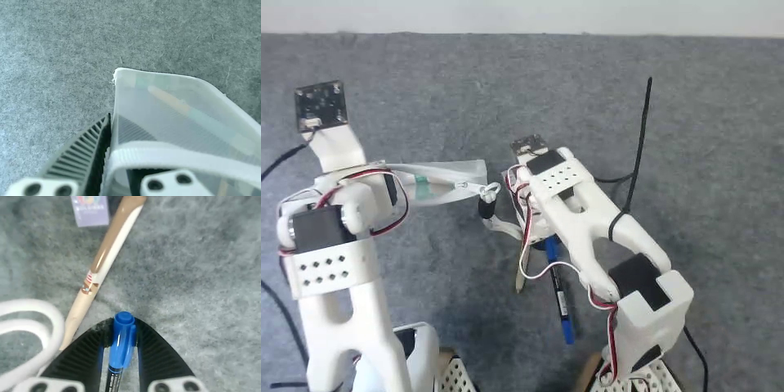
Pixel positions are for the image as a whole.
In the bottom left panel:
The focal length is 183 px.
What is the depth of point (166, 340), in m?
0.159
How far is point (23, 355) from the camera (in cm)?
16.6
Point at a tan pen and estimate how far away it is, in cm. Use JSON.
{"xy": [104, 257], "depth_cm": 11.0}
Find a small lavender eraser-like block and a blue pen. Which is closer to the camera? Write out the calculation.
Small lavender eraser-like block: pixel (90, 205), depth ~ 9.1 cm
Blue pen: pixel (121, 336), depth ~ 11.9 cm
Depths: 9.1 < 11.9
Answer: small lavender eraser-like block
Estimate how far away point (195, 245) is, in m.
0.121
